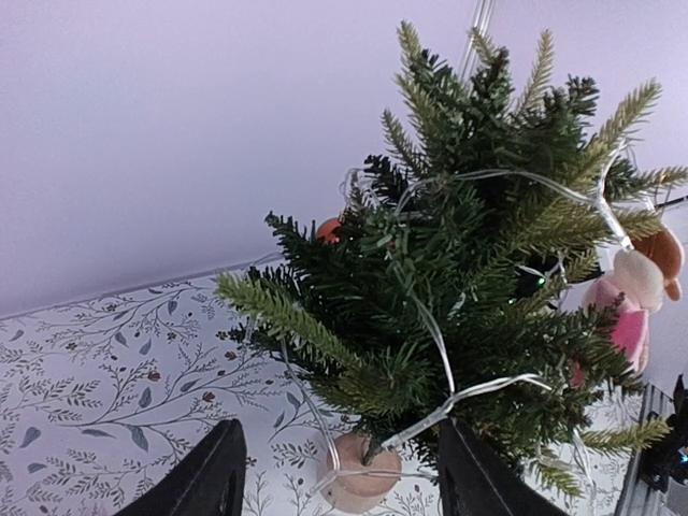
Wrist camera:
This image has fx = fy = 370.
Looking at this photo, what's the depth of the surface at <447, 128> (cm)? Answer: 14.2cm.
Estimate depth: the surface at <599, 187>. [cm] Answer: 12.0cm.
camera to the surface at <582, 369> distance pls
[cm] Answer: 13.9cm.
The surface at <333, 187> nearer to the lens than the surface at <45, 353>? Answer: No.
